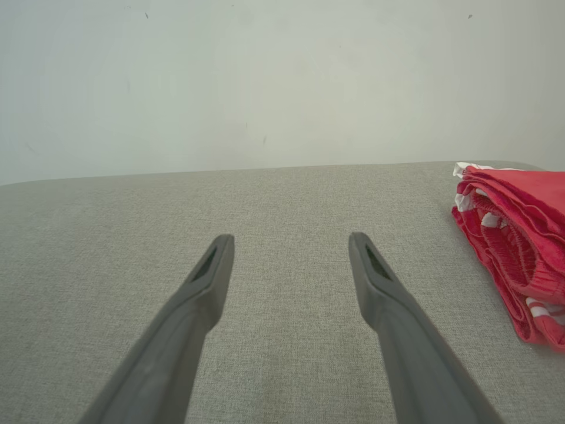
In terms of distance to the camera, between the spot at pixel (468, 338) and the spot at pixel (391, 86) the larger belongs to the spot at pixel (391, 86).
In terms of distance to the camera, between the spot at pixel (337, 388) and the spot at pixel (120, 103) the larger belongs to the spot at pixel (120, 103).
The camera is separated from the spot at pixel (162, 30) by 56.6 cm.
